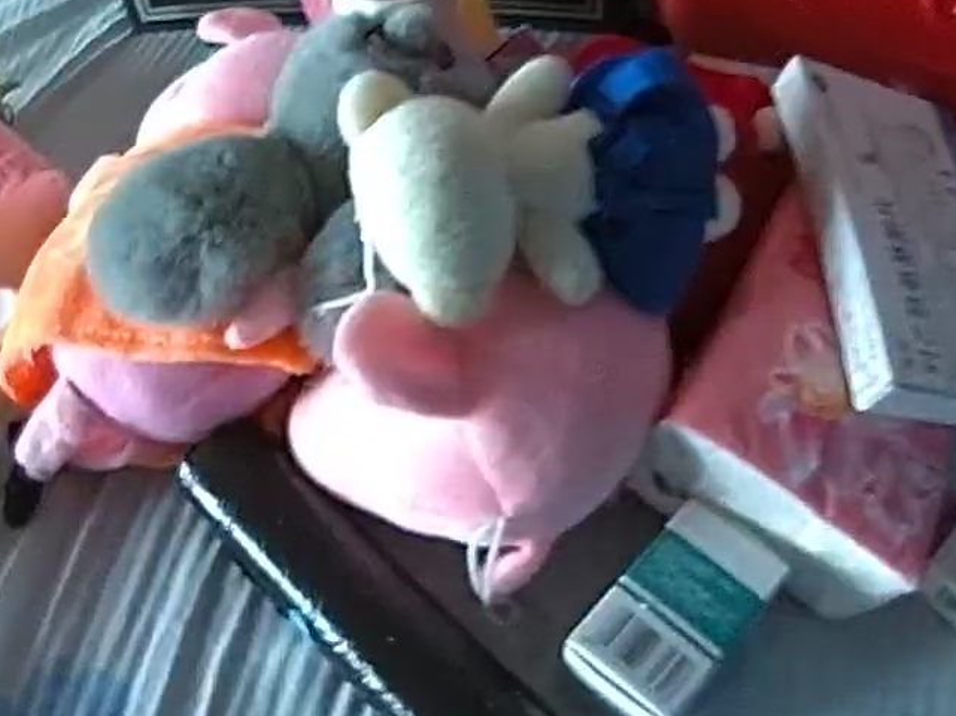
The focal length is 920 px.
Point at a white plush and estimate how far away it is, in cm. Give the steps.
Location: (455, 191)
Endpoints: (353, 205), (593, 184)
Apparent size = √((593 - 353)² + (205 - 184)²) = 241 px
Physical size ≈ 6.0 cm
Depth = focal length × physical size / apparent size = 920 × 6.0 / 241 = 22.9 cm
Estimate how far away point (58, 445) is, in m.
0.297
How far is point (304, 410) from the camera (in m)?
0.285
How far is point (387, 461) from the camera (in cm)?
25.2
